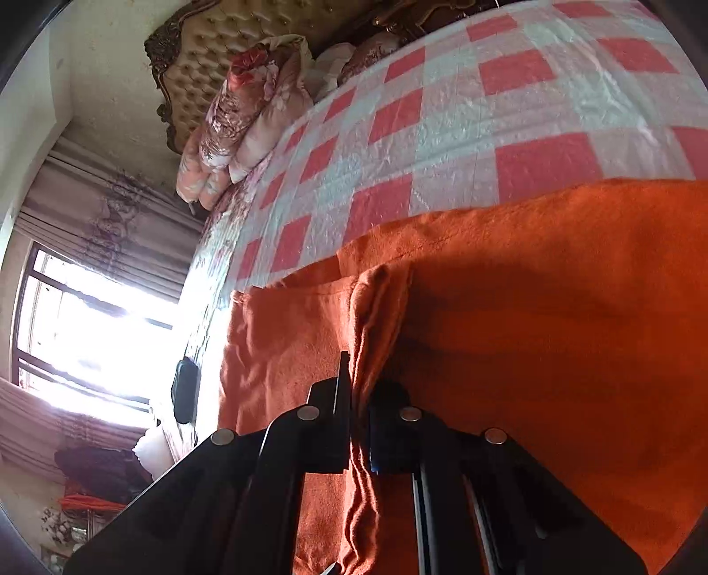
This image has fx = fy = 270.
Prompt: Estimate the distance that separates the checked bed at <465, 133> and the spot at pixel <324, 197>.
Response: 14.7 centimeters.

Prompt: Estimate the distance that separates the spot at pixel <219, 279> and the spot at pixel <325, 89>.
Response: 83.3 centimeters.

Prompt: Estimate the distance that separates the spot at pixel <540, 194> and the spot at pixel <207, 426>.
Response: 46.6 centimeters.

Prompt: Estimate the distance that separates the spot at pixel <232, 155> and the spot at pixel <222, 437>.
Response: 131.0 centimeters.

Prompt: How far is the checked bed at <465, 133> from where the picture was taken?
Response: 14.9 centimeters.

Prompt: What's the distance to the spot at pixel <324, 197> from the camera position?
Response: 25.4 centimeters.

Prompt: Which of these is closer to the viewer: the spot at pixel <222, 437> or the spot at pixel <219, 279>?
Response: The spot at pixel <222, 437>.

Prompt: How much distance separates the camera from the spot at pixel <325, 89>?
Response: 82.6 centimeters.

